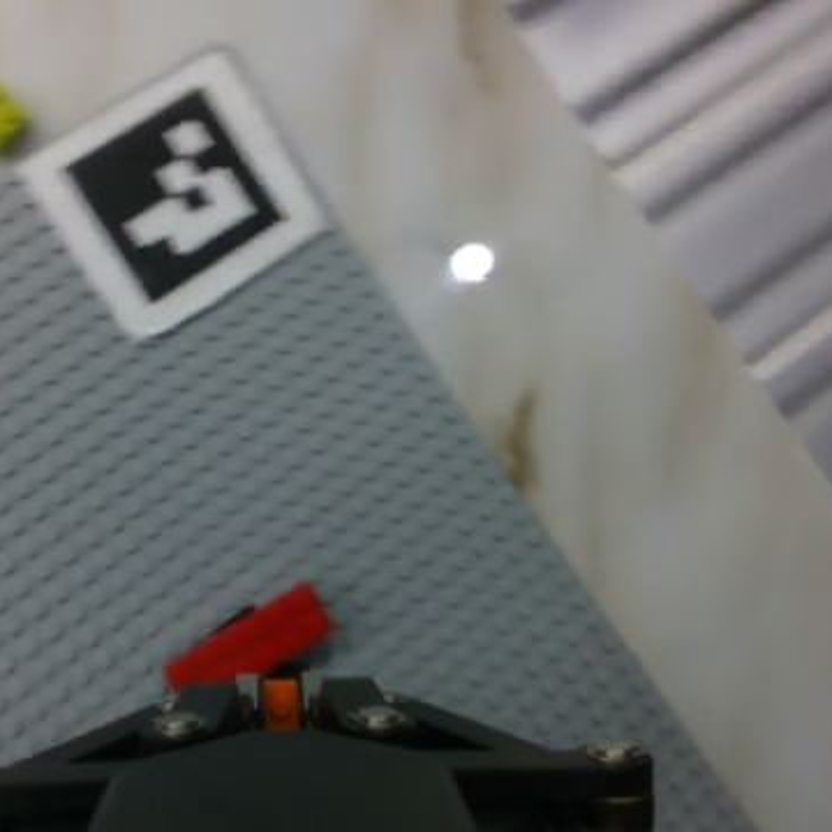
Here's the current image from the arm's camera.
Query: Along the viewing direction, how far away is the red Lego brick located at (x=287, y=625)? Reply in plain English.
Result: The red Lego brick located at (x=287, y=625) sits 30.4cm from the camera.
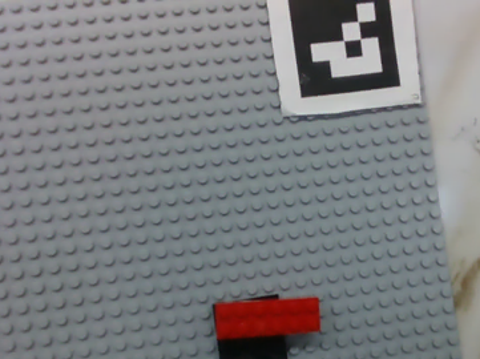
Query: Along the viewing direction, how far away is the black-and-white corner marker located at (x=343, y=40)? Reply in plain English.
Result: The black-and-white corner marker located at (x=343, y=40) sits 29.5cm from the camera.
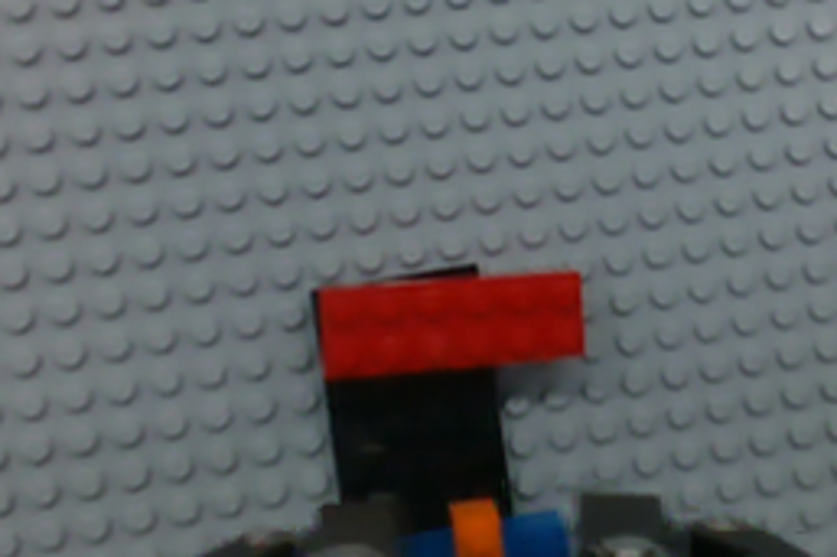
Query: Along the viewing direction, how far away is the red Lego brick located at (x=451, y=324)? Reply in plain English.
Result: The red Lego brick located at (x=451, y=324) sits 26.9cm from the camera.
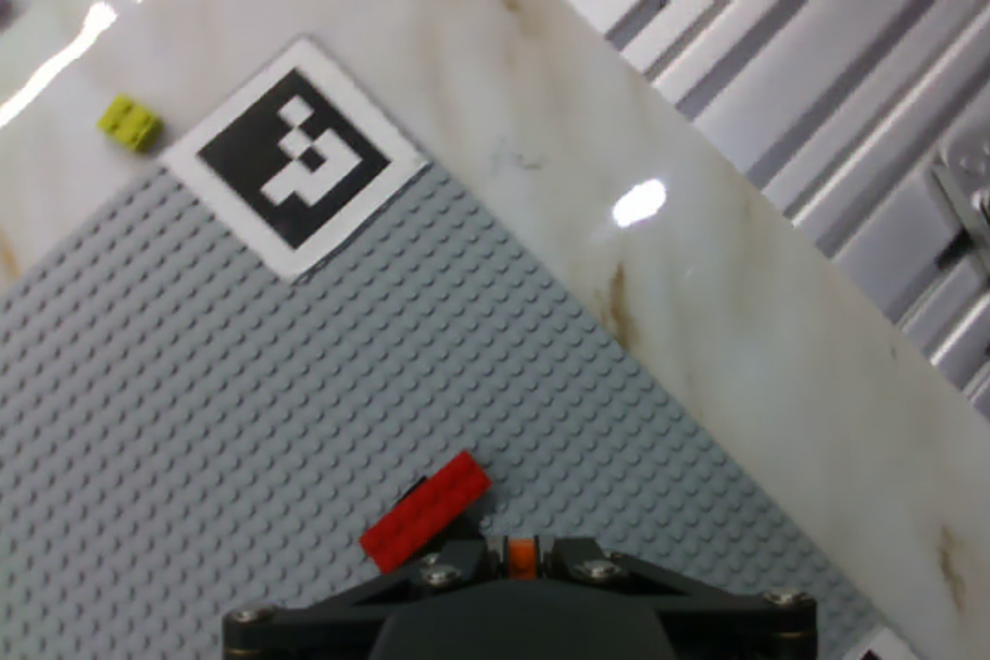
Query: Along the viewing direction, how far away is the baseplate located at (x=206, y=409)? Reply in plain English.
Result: The baseplate located at (x=206, y=409) sits 29.9cm from the camera.
